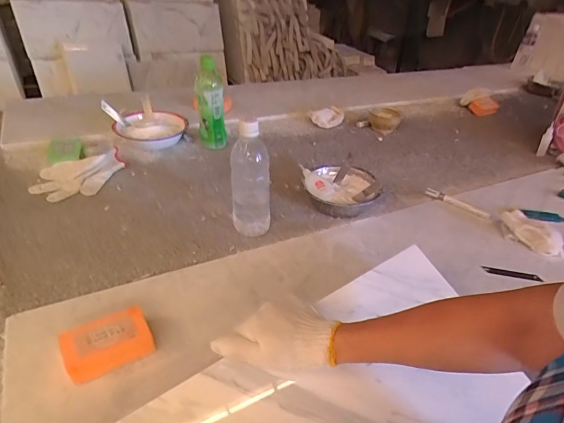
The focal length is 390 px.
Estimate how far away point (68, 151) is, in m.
0.827
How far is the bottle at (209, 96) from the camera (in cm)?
90.3
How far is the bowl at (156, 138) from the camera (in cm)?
96.6
